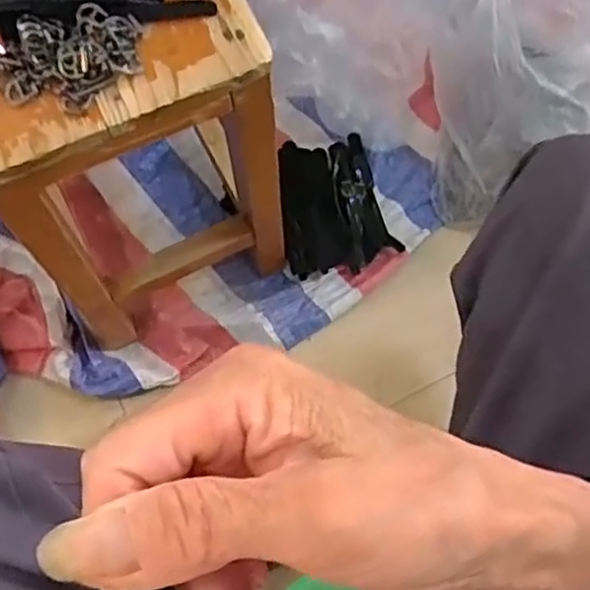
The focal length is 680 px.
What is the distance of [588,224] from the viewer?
1.353 feet

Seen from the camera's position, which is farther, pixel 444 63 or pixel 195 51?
pixel 444 63

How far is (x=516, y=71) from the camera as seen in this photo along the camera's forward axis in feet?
2.377

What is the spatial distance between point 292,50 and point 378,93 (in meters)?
0.135

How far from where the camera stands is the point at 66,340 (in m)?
0.753

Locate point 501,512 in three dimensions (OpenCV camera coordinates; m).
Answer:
(0.052, 0.055, 0.171)

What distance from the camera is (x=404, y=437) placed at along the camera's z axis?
0.169 metres

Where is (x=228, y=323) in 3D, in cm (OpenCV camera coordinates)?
(-7.6, 3.2, 77.1)

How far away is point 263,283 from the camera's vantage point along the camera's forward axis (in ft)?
2.708

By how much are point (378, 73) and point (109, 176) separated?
0.351 m

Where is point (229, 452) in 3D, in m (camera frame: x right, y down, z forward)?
(-0.017, 0.040, 0.169)

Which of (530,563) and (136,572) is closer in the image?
(136,572)

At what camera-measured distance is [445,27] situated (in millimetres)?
872

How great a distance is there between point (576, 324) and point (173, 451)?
0.312m

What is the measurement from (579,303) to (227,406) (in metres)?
0.305

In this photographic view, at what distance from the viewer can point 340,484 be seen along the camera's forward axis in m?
0.149

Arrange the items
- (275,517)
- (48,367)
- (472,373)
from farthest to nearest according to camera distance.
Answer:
(48,367) → (472,373) → (275,517)

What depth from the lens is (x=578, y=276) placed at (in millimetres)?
408

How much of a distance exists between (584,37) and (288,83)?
32.3 centimetres

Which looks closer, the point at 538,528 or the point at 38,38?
the point at 538,528

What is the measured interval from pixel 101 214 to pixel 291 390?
0.734m

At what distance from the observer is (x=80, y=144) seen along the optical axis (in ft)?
1.458

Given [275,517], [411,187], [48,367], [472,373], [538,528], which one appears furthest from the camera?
[411,187]
